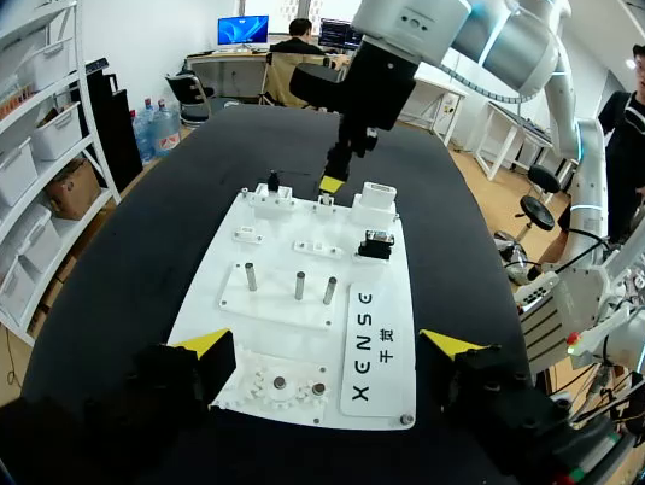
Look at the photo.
[request] Please tell me whether pixel (512, 170) or pixel (422, 165) is farther from the camera.
1) pixel (422, 165)
2) pixel (512, 170)
[reply] 2)
[request] Camera distance of pixel (521, 223)?
1) 2895mm
2) 1818mm
3) 4611mm
4) 1141mm
[reply] 2)
[request] Camera-to-pixel (223, 340) range?
1) 50mm
2) 188mm
3) 97mm
4) 364mm
[reply] 3)
[request] How far is pixel (141, 346) from me, looking through this camera?
1) 98mm
2) 200mm
[reply] 2)
